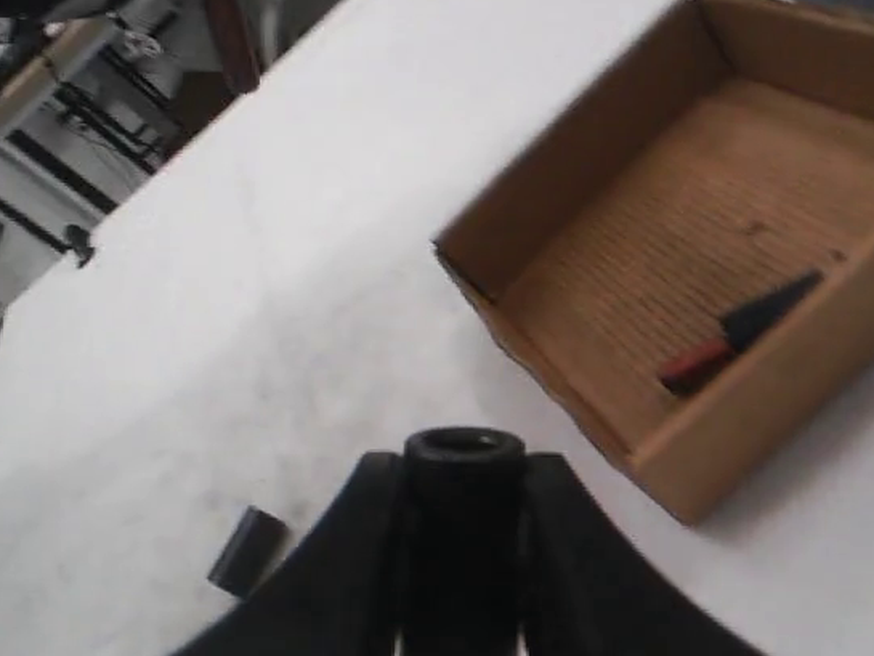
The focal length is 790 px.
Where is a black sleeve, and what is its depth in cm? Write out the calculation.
Position in the image: (462, 560)
Edge pixels: (407, 560), (518, 563)
Size in the image = sqrt((518 - 407)**2 + (563 - 560)**2) = 111 px
Actual size ~ 1.5 cm
Distance from the camera = focal length * actual size / size in the image = 790 * 1.5 / 111 = 10.7 cm
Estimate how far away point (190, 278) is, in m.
0.574
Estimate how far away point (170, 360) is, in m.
0.514
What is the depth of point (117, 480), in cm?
46.2
